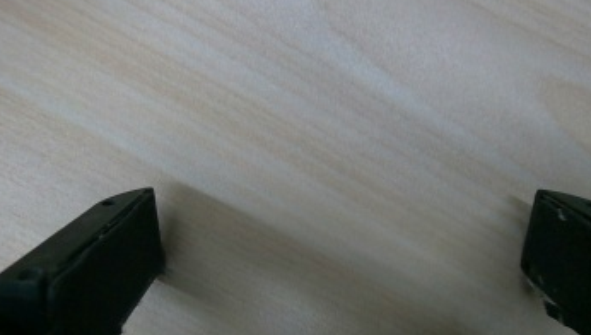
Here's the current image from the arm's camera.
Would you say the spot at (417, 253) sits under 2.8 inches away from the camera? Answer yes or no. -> no
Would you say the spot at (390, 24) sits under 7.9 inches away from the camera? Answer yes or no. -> yes
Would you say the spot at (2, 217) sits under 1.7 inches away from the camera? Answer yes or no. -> no
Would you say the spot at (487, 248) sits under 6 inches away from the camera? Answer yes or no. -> yes
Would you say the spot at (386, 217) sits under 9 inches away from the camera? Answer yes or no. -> yes
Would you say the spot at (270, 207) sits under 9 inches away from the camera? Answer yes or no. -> yes
